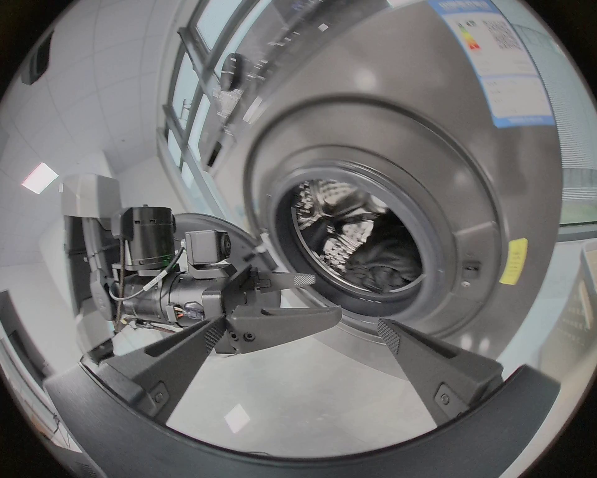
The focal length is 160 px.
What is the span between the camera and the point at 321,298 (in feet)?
1.215

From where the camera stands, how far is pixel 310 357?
0.560m

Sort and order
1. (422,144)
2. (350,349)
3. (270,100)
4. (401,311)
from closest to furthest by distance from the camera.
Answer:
(422,144)
(270,100)
(401,311)
(350,349)

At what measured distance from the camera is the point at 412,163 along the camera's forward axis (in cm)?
11.6

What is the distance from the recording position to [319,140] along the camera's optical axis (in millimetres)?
163

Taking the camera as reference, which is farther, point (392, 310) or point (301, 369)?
point (301, 369)

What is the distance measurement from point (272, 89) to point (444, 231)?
0.782 feet

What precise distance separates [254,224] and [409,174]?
329mm

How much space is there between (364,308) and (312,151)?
0.311m

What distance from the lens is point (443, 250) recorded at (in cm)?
13.2

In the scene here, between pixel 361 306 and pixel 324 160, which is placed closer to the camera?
pixel 324 160

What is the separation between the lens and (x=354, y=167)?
15.4 cm

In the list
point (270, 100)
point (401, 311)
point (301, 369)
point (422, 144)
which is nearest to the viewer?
point (422, 144)

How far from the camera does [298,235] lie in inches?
15.31

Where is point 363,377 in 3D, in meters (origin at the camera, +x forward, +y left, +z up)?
(0.399, -0.211, -0.451)

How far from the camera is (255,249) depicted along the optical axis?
0.376 metres

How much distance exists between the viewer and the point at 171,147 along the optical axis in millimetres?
2175

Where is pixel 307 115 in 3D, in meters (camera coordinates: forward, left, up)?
(0.149, -0.009, 0.132)

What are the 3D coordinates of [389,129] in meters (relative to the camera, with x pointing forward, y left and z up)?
(0.111, -0.078, 0.093)

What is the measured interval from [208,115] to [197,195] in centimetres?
260.6

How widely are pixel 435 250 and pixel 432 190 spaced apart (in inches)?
2.50

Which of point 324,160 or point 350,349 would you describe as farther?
point 350,349

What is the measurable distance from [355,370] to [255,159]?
664 millimetres
